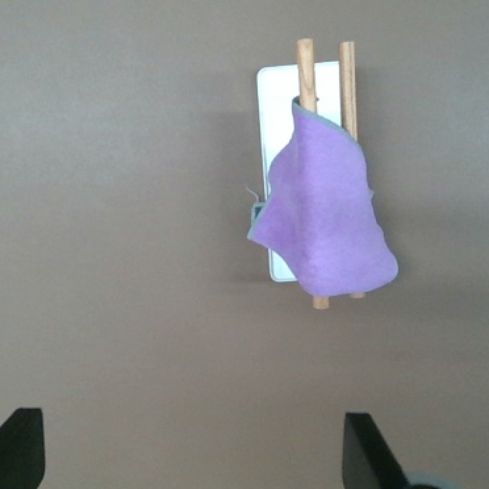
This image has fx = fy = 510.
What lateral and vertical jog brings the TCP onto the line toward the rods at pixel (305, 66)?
76 millimeters right, then 193 millimeters up
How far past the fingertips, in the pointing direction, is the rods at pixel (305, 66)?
288 millimeters
